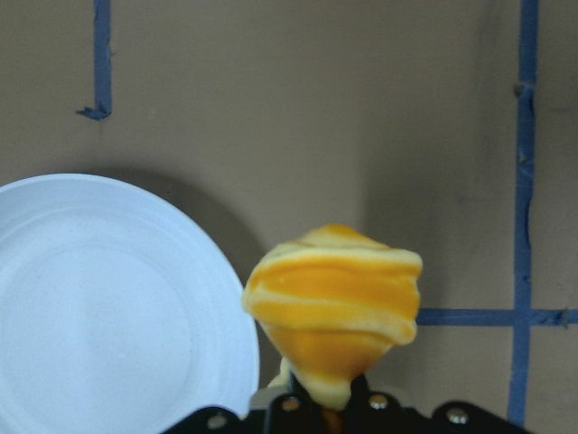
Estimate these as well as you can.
Using depth, how far is the surface at (252, 380) from the surface at (319, 133)? In millimeters, please.
Answer:
143 mm.
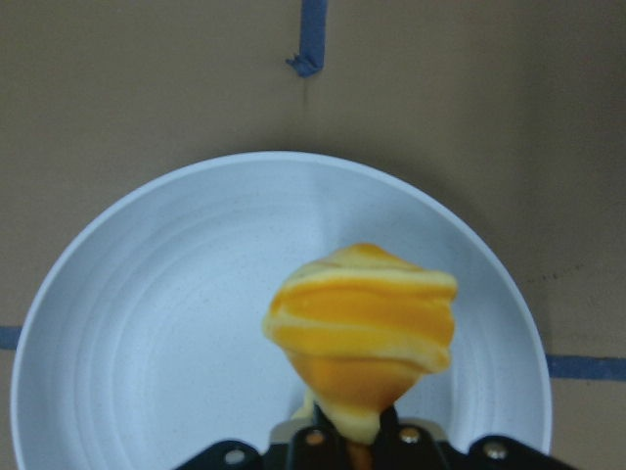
Using depth, how far is the surface at (180, 120) from the surface at (140, 63)? In millimeters, please.
Answer:
28 mm.
